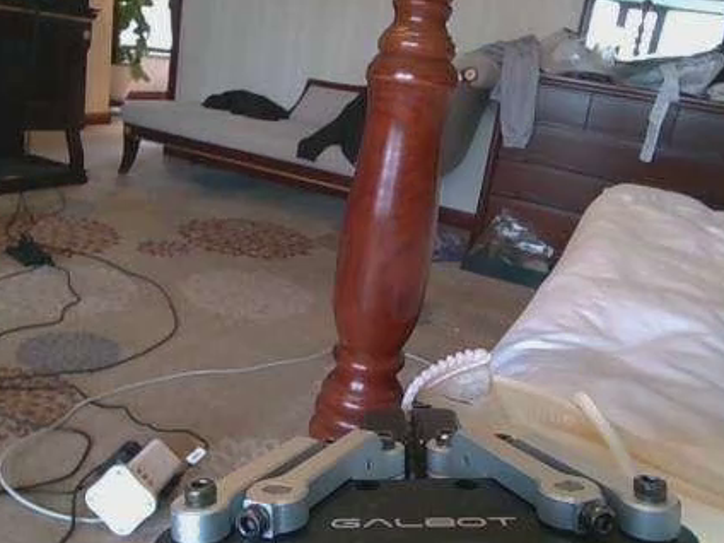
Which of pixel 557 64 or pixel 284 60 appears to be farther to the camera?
pixel 284 60

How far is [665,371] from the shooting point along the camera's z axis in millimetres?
564

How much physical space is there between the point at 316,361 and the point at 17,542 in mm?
931

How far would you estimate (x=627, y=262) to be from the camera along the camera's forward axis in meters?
0.894

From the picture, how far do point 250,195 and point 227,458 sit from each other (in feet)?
7.851

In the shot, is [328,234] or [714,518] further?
[328,234]

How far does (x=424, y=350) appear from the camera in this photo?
2.054 meters

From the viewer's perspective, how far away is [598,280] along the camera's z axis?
789mm

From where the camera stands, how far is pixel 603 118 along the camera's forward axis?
293.3cm

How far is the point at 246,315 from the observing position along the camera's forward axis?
2124mm

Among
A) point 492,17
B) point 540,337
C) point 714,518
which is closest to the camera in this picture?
point 714,518

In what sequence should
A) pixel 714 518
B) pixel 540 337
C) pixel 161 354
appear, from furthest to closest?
pixel 161 354, pixel 540 337, pixel 714 518

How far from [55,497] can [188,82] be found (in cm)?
348.1

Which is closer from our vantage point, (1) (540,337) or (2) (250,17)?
(1) (540,337)

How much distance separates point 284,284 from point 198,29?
7.897 feet

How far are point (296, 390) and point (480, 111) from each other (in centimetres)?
199.2

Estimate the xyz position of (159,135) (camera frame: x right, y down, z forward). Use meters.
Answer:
(-1.058, -0.711, 3.520)

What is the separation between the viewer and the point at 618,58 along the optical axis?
3.004 meters

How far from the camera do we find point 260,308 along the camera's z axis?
2.188m

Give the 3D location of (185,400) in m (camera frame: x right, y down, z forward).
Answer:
(-0.416, 0.304, 1.590)

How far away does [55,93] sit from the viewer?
126.42 inches

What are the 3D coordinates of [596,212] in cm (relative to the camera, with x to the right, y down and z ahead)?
(46.3, -11.6, 131.9)

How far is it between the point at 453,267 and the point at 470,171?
0.851 meters
